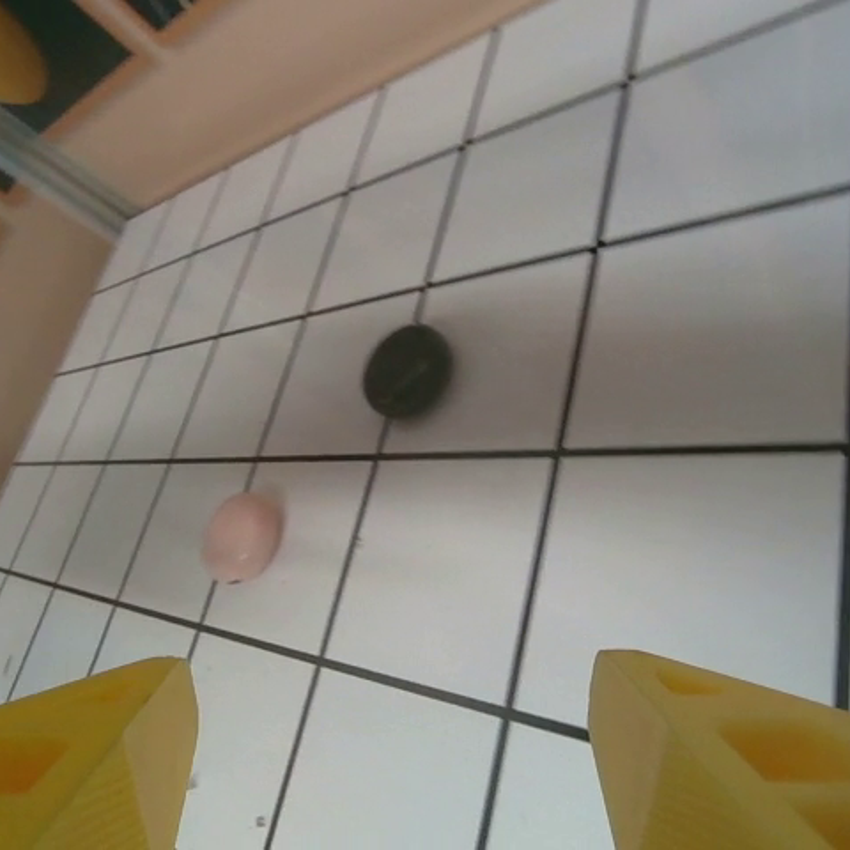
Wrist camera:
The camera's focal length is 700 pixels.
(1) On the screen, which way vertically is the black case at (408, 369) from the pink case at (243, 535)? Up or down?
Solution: Up.
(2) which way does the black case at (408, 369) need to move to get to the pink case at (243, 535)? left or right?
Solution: Left.
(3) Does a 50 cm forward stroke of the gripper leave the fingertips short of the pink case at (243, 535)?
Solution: No.
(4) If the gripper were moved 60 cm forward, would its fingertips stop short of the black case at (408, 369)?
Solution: No.
